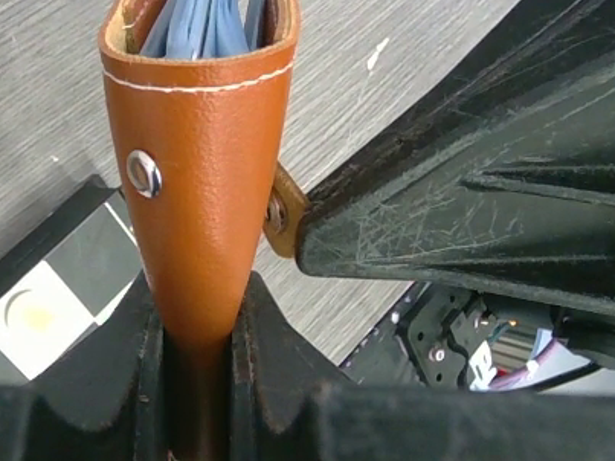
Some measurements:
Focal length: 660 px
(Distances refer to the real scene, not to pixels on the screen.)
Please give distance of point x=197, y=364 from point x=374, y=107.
About 0.347 m
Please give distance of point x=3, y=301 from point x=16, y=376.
About 0.031 m
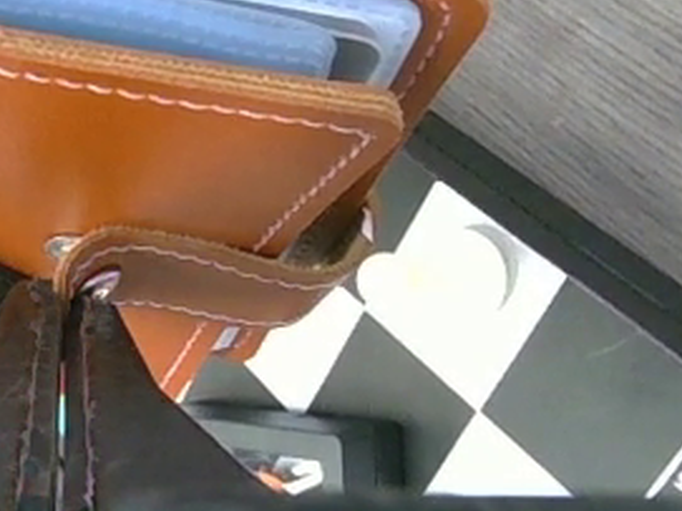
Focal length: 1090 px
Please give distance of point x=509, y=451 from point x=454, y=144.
About 0.076 m
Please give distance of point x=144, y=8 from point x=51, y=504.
About 0.053 m
